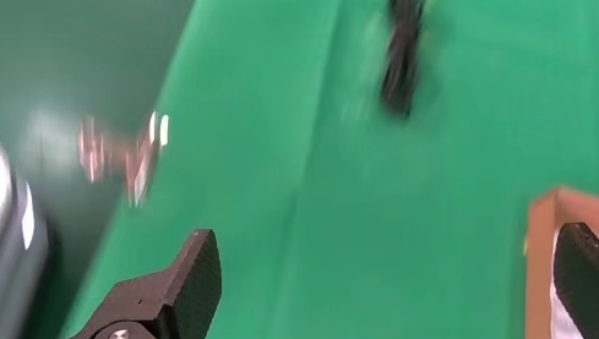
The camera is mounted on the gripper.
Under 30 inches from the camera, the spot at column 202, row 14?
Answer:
yes
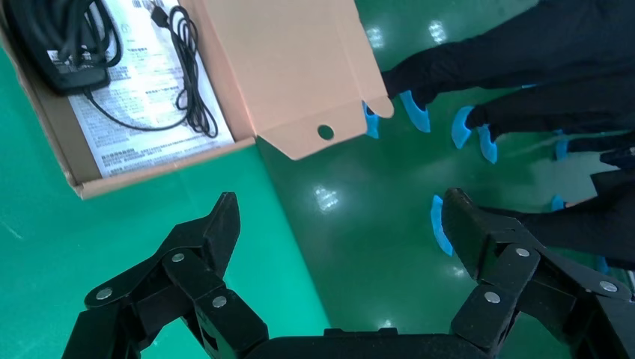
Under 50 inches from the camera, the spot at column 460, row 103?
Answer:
no
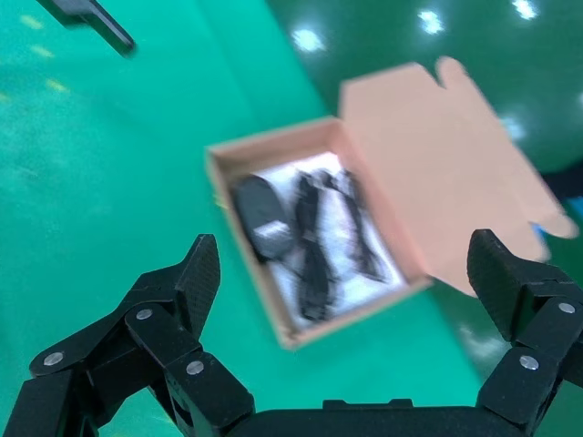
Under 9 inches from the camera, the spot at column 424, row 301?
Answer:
no
